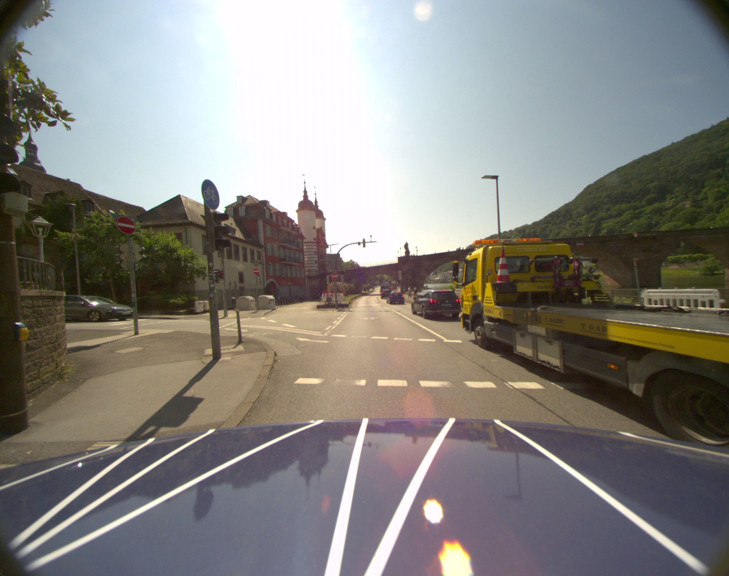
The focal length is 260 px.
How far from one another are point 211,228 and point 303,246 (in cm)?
6178

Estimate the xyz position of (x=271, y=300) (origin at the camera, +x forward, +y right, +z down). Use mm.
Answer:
(25730, -9500, 970)

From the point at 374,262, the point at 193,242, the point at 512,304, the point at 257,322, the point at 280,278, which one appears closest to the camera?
the point at 512,304

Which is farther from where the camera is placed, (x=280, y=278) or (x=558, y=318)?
(x=280, y=278)

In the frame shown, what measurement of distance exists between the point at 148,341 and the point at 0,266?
6.99 metres

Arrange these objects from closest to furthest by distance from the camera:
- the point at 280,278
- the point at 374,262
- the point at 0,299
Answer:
1. the point at 0,299
2. the point at 280,278
3. the point at 374,262

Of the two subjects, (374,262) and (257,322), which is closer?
(257,322)

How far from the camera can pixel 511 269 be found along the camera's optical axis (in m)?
5.23

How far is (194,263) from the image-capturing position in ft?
77.0

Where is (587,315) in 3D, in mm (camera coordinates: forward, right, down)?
(5102, 4420, 497)

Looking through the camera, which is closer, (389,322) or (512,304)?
(512,304)

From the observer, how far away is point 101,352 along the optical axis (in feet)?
22.7

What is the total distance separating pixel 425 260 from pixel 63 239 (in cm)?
6144

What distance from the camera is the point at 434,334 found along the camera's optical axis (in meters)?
9.19

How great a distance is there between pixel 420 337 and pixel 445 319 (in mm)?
5650

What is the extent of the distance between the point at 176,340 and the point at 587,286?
1144cm

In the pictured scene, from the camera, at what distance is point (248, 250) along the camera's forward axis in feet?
132

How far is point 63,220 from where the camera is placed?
20.1m

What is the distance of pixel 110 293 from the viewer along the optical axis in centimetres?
2163

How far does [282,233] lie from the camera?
176ft

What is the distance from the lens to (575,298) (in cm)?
505

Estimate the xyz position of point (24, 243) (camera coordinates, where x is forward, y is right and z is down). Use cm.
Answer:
(1939, -2582, -361)

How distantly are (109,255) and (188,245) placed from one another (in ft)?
35.1
